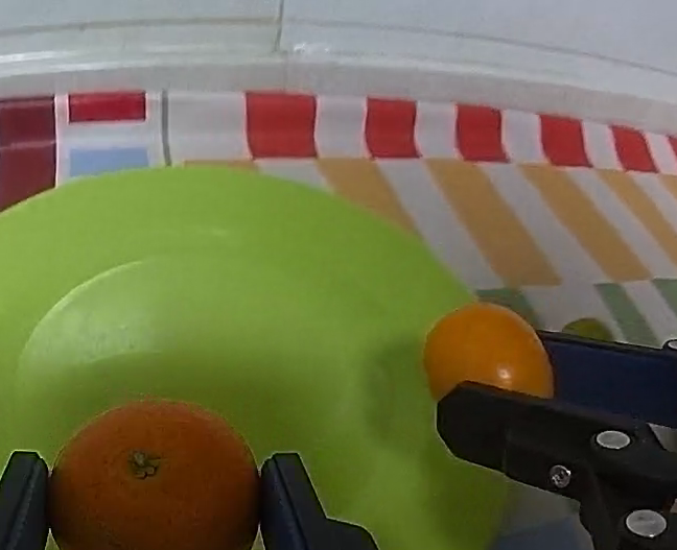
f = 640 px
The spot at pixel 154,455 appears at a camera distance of 105 mm.
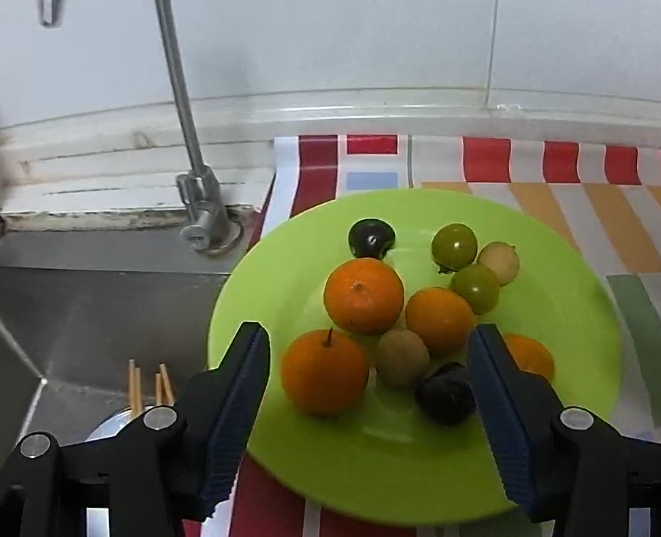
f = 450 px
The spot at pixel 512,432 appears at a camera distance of 81 mm.
